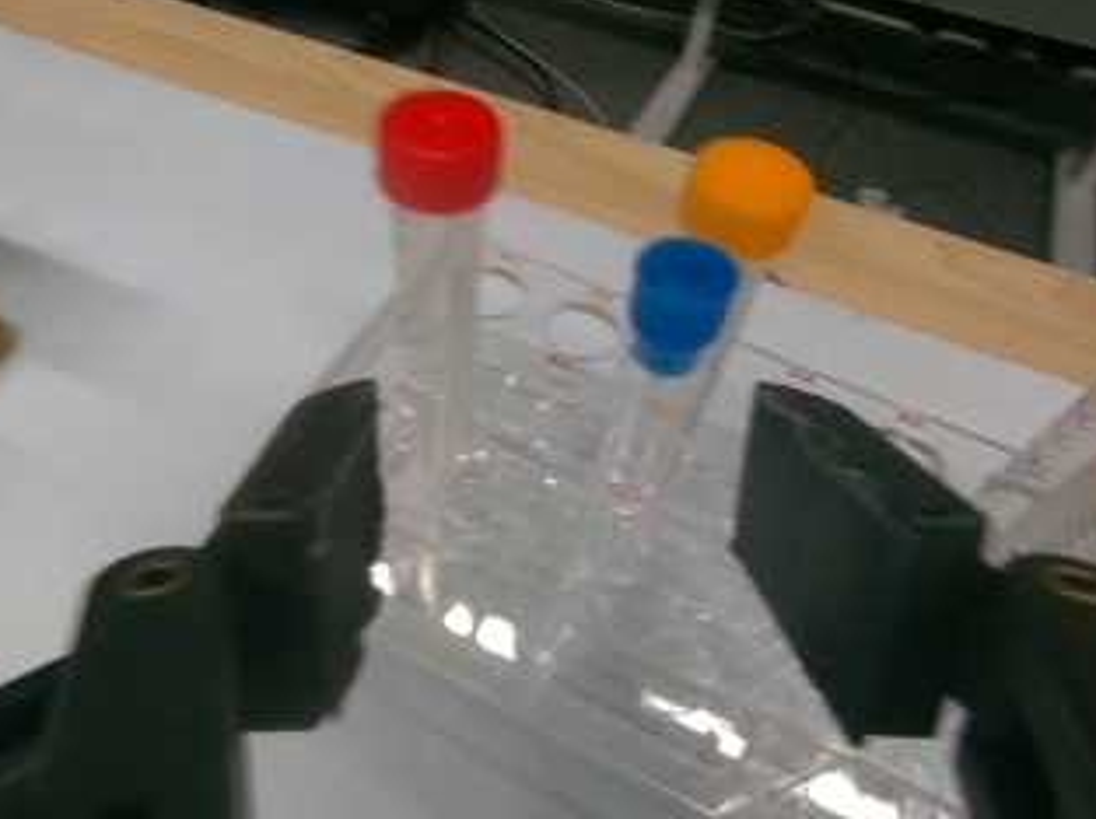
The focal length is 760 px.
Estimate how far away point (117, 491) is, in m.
0.218
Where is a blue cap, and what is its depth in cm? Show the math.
Pixel: (684, 285)
Edge pixels: (648, 367), (701, 241)
Span in pixels = √((701 − 648)² + (367 − 241)²) = 137 px
Real span ≈ 2.2 cm
Distance from the camera = focal length × real span ÷ span in pixels = 760 × 2.2 ÷ 137 = 12.2 cm
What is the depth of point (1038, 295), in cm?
32.7
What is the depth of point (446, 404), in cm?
15.8
